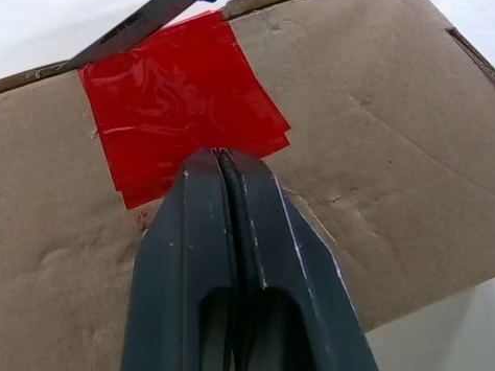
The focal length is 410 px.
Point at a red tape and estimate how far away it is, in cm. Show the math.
Location: (168, 99)
Edges: (100, 137), (255, 76)
Size in the image = sqrt((255 - 100)^2 + (137 - 76)^2) = 167 px
Actual size: about 5.0 cm
Depth = focal length * actual size / size in the image = 410 * 5.0 / 167 = 12.3 cm
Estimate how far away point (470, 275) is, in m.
0.091
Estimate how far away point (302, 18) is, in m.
0.136
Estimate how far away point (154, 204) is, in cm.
10.2
